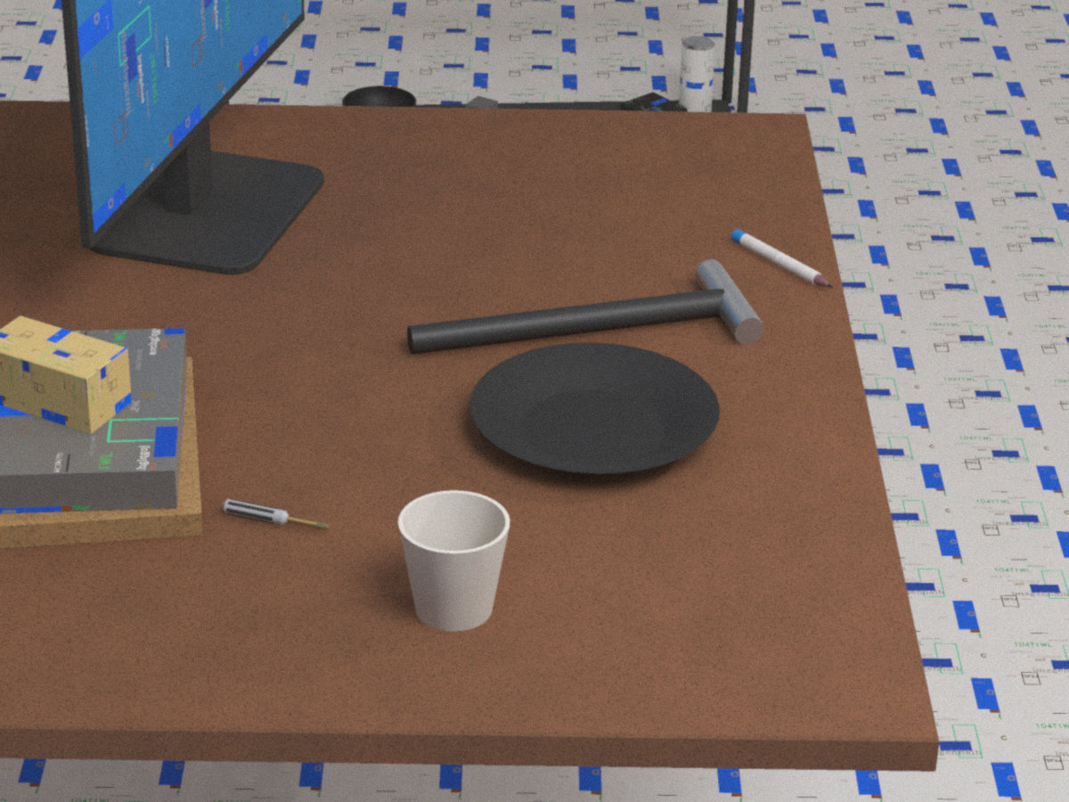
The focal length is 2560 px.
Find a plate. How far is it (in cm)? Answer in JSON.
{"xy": [594, 407], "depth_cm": 213.6}
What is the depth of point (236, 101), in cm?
422.0
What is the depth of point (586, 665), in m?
1.84
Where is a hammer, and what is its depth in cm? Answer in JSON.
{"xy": [599, 317], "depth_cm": 223.6}
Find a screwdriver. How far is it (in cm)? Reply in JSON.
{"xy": [264, 513], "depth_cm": 198.3}
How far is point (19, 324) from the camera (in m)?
2.03
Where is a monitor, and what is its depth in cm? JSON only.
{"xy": [160, 123], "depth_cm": 227.3}
